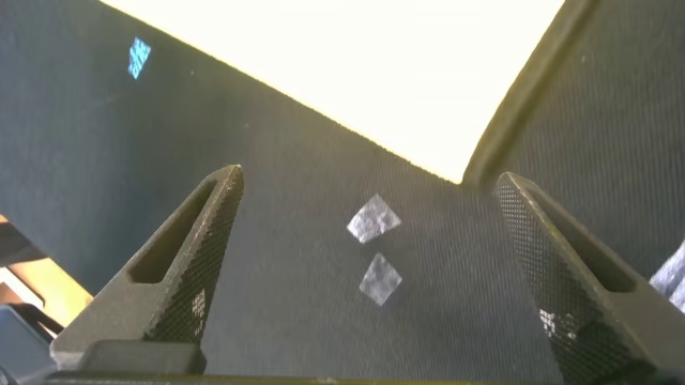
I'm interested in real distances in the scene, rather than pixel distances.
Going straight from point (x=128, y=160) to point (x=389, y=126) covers 20.7 cm.
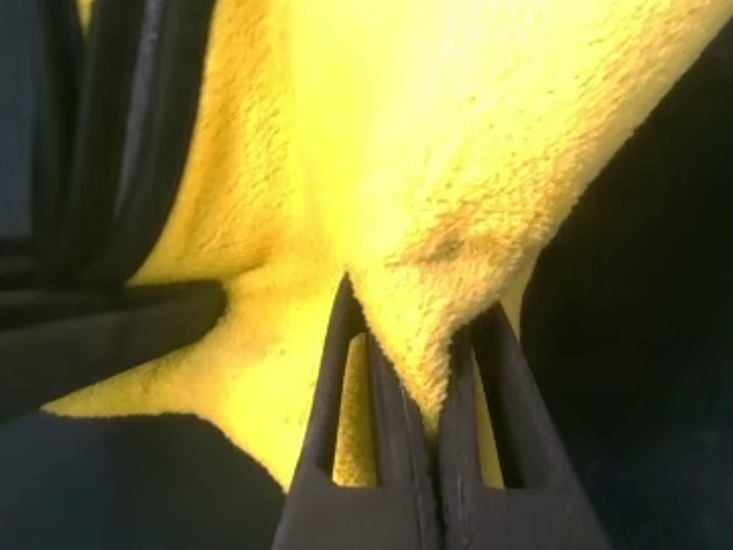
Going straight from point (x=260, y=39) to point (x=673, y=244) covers 11.0 cm.
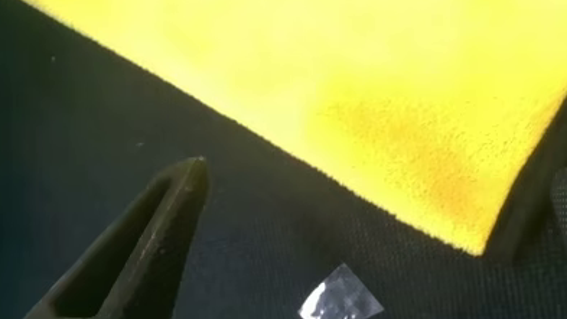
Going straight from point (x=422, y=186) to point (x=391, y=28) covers 4.7 cm.
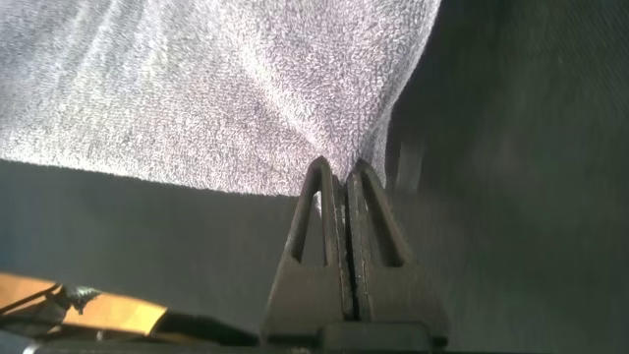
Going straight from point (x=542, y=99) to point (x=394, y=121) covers 8.0 cm.
